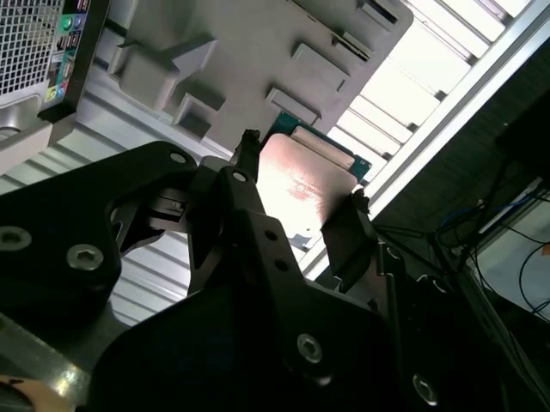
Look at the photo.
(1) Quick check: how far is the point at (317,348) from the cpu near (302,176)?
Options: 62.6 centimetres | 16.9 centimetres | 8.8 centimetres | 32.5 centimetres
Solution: 8.8 centimetres
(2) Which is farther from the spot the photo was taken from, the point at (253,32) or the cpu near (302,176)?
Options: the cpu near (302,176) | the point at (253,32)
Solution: the point at (253,32)
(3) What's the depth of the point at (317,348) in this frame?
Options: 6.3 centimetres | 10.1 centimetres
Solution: 6.3 centimetres
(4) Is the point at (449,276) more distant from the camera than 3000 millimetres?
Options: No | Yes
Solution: No
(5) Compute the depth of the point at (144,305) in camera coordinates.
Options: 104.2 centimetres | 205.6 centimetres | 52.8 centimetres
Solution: 52.8 centimetres
